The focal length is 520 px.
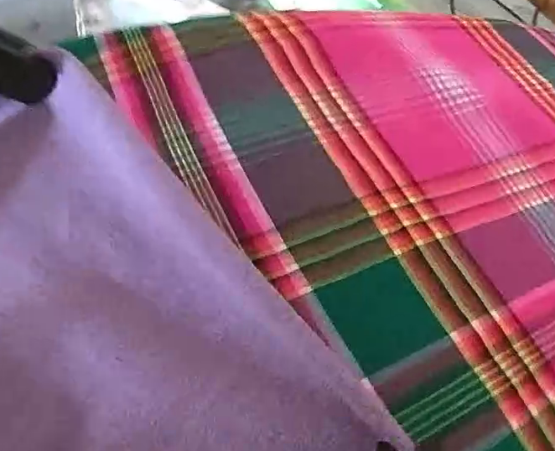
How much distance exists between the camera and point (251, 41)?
264mm

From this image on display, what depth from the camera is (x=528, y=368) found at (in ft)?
0.56

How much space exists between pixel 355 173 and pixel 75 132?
117 millimetres

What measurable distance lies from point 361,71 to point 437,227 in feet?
0.33

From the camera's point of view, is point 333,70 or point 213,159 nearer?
point 213,159

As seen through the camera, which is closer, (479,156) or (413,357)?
(413,357)

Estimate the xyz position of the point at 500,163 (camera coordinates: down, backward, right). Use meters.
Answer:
(-0.033, -0.238, 0.107)

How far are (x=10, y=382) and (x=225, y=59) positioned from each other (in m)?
0.18

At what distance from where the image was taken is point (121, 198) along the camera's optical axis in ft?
0.58

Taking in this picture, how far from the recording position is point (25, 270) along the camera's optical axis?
0.529ft

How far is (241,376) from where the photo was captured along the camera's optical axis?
14.7 centimetres

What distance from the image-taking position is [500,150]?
0.24 meters

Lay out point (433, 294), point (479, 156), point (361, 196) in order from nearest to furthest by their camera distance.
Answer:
1. point (433, 294)
2. point (361, 196)
3. point (479, 156)

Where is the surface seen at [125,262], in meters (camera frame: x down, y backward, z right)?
(0.010, -0.166, -0.050)

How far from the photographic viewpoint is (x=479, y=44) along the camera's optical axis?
30.3 centimetres

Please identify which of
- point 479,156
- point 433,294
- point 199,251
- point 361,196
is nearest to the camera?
point 199,251

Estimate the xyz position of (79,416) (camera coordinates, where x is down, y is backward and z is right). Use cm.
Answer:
(5.1, -13.6, -6.0)

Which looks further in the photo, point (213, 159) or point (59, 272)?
point (213, 159)

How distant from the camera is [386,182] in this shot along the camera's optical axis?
0.22 meters

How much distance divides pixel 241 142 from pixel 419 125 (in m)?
0.09

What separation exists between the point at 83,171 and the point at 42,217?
23 mm

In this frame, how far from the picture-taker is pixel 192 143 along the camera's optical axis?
0.22 m

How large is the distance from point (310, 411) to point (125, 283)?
2.79 inches
